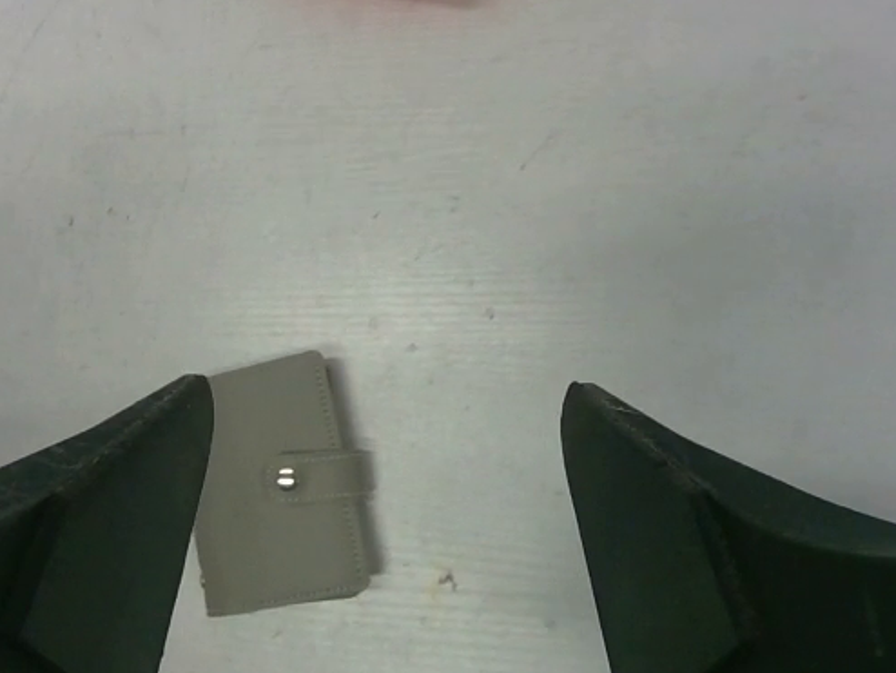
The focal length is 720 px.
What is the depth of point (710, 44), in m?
0.309
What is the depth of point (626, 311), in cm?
30.2
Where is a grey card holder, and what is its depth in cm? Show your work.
Position in the image: (283, 497)
Opposite edges: (260, 365), (296, 603)
Span in the image = √((296 − 260)² + (603 − 365)²) = 241 px
Real span ≈ 10.6 cm
Distance from the camera = focal length × real span / span in the image = 720 × 10.6 / 241 = 31.7 cm
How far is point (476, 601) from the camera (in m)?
0.300
